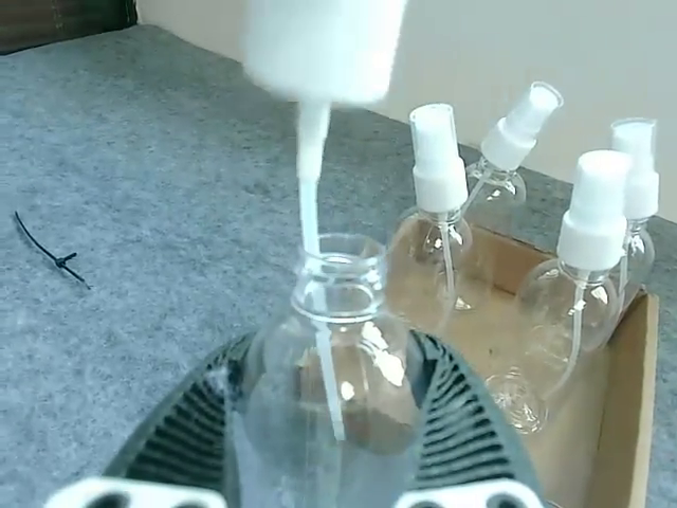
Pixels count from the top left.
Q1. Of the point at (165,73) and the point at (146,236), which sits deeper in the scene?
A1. The point at (165,73)

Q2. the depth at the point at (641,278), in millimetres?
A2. Approx. 241 millimetres

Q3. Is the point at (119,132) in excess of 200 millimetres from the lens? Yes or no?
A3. Yes

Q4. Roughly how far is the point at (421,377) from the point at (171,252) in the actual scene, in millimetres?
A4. Approx. 265 millimetres

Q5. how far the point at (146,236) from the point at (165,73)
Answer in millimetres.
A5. Approx. 300 millimetres

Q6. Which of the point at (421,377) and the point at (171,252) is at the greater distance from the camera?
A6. The point at (171,252)

